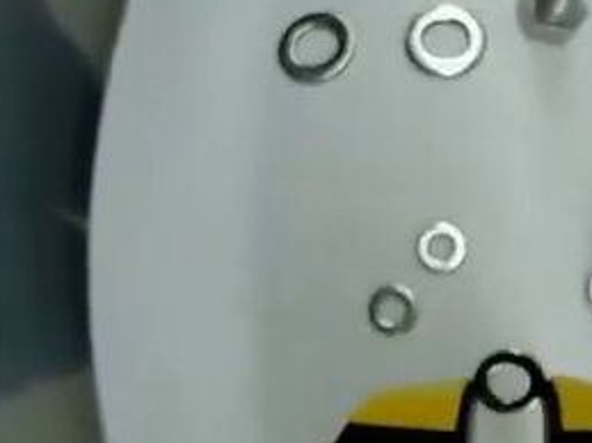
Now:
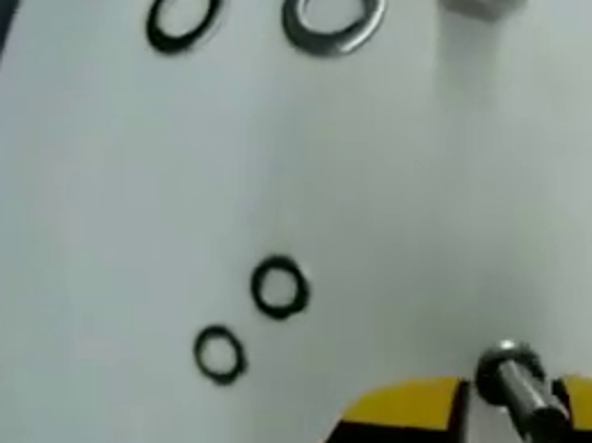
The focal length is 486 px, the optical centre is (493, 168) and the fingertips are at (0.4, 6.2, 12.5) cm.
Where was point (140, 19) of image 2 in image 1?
[271, 53]
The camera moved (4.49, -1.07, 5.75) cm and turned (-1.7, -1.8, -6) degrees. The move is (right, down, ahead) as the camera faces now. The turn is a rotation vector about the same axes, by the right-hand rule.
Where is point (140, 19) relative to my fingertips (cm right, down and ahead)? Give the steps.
In image 1: (271, 53)
Lens distortion: too large to triangulate
Depth by eye ~ 14.3 cm
Right of the camera ~ -13.4 cm
Down from the camera ~ -5.7 cm
Offset = (right, down, depth) - fingertips = (-13.4, -5.7, 14.3) - (0.4, 6.2, 12.5) = (-13.8, -11.9, 1.8) cm
Is that point where the fingertips would close? no
